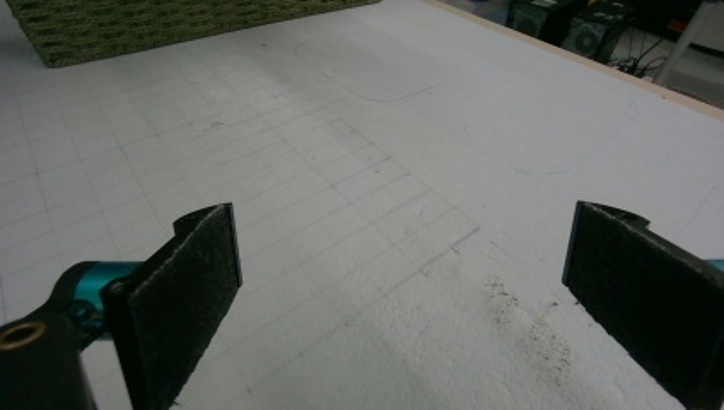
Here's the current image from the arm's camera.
The real-world distance between the spot at pixel (649,246) and the spot at pixel (439,103) is approximately 25.0 centimetres.
In camera coordinates, the spot at pixel (303,299) has a depth of 17.8 centimetres.
In camera coordinates, the spot at pixel (439,103) has a depth of 30.6 centimetres.
The camera sees the spot at pixel (332,62) at a depth of 35.8 centimetres.
Of the spot at pixel (649,246) and the spot at pixel (118,93), the lower depth value goes to the spot at pixel (649,246).
The spot at pixel (560,386) lies at roughly 15.2 centimetres from the camera.
